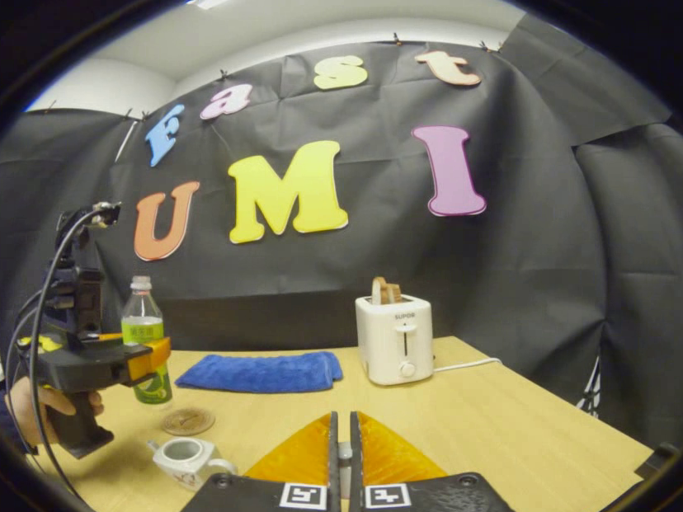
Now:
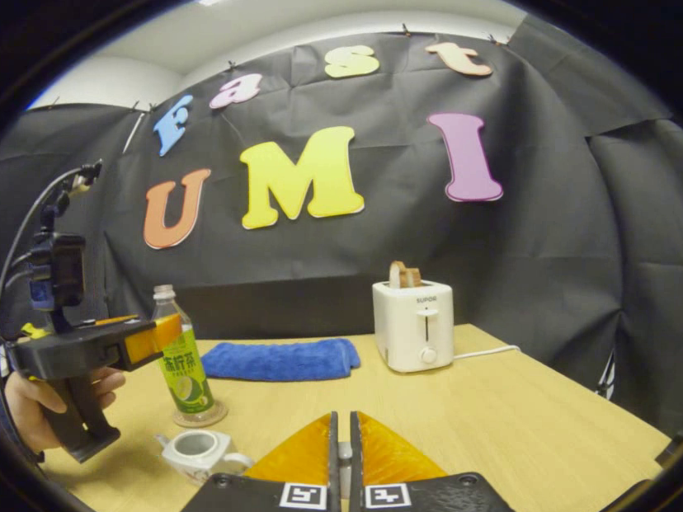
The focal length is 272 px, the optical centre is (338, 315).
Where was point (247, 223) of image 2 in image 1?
[234, 237]
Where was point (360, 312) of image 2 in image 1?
[343, 325]
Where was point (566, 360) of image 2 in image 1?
[549, 371]
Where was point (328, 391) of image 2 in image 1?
[311, 402]
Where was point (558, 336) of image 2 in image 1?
[540, 348]
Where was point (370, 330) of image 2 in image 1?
[353, 343]
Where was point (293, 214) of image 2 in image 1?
[279, 229]
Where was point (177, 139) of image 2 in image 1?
[168, 150]
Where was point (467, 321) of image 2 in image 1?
[449, 334]
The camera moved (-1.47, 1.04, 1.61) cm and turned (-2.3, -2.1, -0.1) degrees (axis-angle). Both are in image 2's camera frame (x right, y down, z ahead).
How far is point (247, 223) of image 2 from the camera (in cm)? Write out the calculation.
Same point in image 1: (234, 237)
Lens distortion: too large to triangulate
Depth by eye ≈ 71.8 cm
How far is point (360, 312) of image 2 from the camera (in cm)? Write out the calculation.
Same point in image 1: (343, 325)
Lens distortion: small
With the camera's turn undone = (343, 325) rotated by (2.3, 2.1, 0.1) degrees = (353, 314)
Parallax in x = 353 − 360 = -7 px, too small to triangulate
Depth by eye ≈ 71.3 cm
